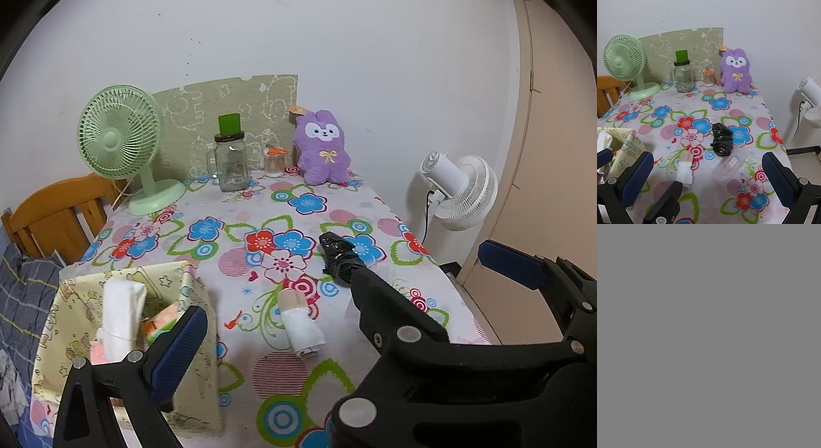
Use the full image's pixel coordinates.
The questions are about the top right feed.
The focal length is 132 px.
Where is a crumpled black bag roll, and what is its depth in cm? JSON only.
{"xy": [722, 140], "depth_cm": 30.5}
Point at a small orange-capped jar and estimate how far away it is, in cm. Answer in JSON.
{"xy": [709, 78], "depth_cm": 60.3}
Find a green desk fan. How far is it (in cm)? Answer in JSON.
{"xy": [625, 63], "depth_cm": 42.5}
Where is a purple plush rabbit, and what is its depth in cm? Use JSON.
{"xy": [736, 71], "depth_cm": 52.9}
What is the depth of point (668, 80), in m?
0.71
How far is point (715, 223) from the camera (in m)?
0.17
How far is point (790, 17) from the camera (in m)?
0.43
